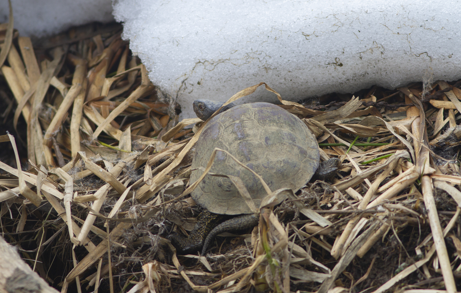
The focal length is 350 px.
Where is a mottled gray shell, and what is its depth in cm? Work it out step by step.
Position in the image: (256, 151)
Edge pixels: (191, 182), (308, 129)
Size in pixels = sqrt((308 - 191)**2 + (182 - 129)**2) = 128 px
Actual size ~ 13.5 cm
Depth = focal length * actual size / size in pixels = 350 * 13.5 / 128 = 36.9 cm
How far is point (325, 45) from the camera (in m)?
0.463
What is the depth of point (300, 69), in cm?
47.9
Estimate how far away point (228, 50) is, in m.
0.494
